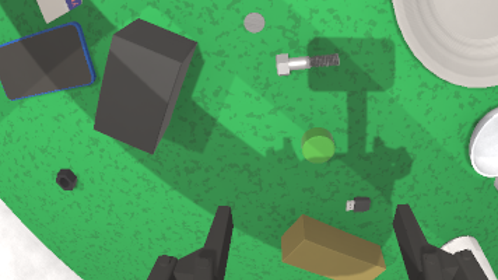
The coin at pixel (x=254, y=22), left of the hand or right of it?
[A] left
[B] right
[A]
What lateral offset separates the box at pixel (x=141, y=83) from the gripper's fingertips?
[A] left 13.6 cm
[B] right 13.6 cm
[A]
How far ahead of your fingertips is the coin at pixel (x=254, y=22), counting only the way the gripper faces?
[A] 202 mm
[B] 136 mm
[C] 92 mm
[A]
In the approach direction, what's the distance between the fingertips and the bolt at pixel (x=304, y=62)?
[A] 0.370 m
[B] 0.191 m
[B]
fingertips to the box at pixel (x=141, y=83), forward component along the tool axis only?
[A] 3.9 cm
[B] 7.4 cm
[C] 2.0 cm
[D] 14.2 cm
[D]
